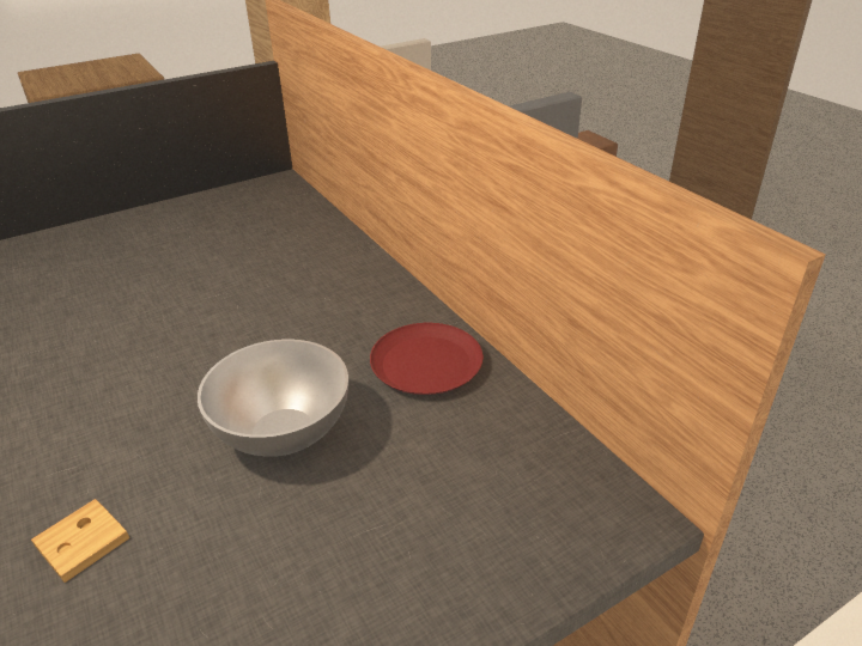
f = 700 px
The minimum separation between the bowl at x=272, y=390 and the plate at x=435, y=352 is 0.062 metres.
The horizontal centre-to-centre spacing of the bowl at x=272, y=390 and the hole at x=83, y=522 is 0.222 metres.
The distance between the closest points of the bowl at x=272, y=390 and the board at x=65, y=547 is 0.123 metres.
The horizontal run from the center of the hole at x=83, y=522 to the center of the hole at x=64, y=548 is 0.031 metres.
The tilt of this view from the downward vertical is 54°.
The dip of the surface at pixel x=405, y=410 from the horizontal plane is 0°.
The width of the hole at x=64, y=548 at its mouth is 0.013 metres.
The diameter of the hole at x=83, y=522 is 0.014 metres.
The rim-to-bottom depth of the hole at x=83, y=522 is 0.008 metres.
